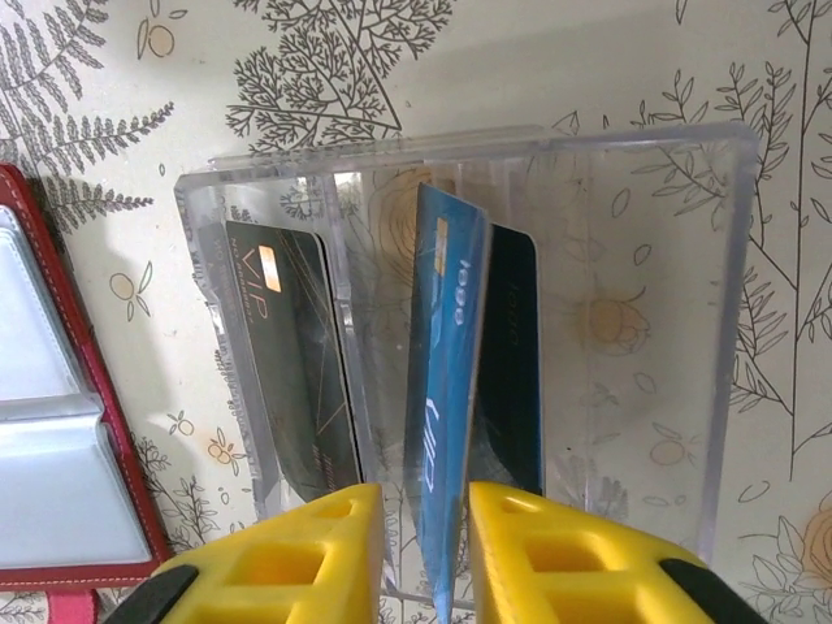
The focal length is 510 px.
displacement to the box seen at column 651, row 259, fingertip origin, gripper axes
Right 6.3 centimetres, then up 2.6 centimetres, then forward 6.3 centimetres
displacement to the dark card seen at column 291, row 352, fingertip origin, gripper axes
Left 3.2 centimetres, then up 1.0 centimetres, then forward 4.0 centimetres
